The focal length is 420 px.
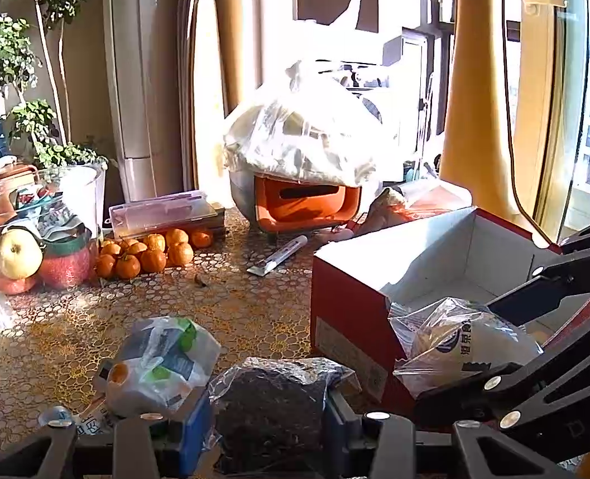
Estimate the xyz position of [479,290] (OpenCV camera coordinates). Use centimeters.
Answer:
(25.6, 6.3, 53.8)

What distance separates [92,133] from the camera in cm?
166.8

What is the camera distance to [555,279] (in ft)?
0.575

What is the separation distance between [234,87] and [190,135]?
0.276m

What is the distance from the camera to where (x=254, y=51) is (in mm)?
1581

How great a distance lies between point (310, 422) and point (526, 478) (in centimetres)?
8.7

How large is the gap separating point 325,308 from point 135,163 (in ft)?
5.095

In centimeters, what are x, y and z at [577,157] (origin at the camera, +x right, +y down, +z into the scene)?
(74.3, -24.1, 90.5)

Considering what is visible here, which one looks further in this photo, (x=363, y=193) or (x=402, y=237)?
(x=363, y=193)

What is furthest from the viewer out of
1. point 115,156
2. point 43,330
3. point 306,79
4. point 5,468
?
point 115,156

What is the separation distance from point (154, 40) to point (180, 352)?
1.528 m

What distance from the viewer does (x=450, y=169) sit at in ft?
2.681

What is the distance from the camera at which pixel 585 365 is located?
0.308ft

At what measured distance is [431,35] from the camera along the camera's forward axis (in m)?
2.419

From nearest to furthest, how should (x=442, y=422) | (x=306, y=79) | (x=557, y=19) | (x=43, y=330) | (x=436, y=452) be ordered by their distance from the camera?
(x=436, y=452) → (x=442, y=422) → (x=43, y=330) → (x=306, y=79) → (x=557, y=19)

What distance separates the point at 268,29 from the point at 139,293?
1398 mm

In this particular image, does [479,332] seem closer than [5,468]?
No

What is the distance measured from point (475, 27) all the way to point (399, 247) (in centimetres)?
54.4

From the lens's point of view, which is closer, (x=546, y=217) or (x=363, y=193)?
(x=363, y=193)

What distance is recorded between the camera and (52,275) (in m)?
0.504

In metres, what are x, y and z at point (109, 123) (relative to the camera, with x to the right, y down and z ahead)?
(-0.817, -0.544, 1.701)

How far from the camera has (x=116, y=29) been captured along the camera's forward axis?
147.7 cm

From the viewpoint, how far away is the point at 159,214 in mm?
641
